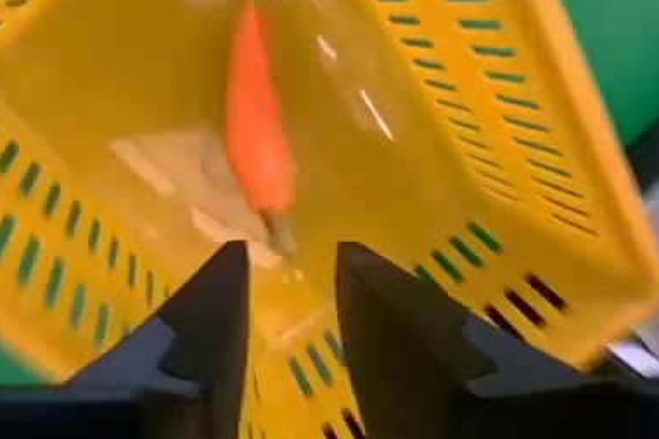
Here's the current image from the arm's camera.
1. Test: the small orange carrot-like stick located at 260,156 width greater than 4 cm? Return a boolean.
false
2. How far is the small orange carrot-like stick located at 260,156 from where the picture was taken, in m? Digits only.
0.146
